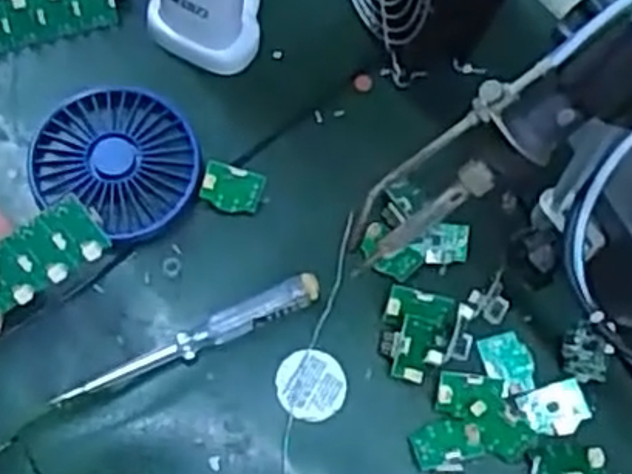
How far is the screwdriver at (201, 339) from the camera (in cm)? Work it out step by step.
Edges: (54, 407), (320, 283)
Real size across the line of sight ≈ 14.4 cm
Size in the image = √((320 − 54)² + (407 − 283)²) = 293 px
Focal length ≈ 920 px
Depth = focal length × real size / size in the image = 920 × 14.4 / 293 = 45.2 cm
